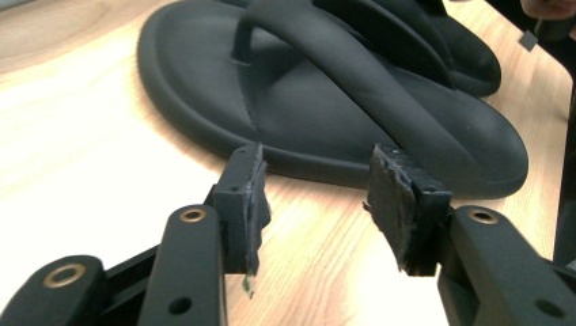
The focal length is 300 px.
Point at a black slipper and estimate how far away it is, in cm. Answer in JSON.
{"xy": [300, 93], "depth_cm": 18.3}
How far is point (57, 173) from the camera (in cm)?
13.4
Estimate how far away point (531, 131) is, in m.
0.30
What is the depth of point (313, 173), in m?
0.17
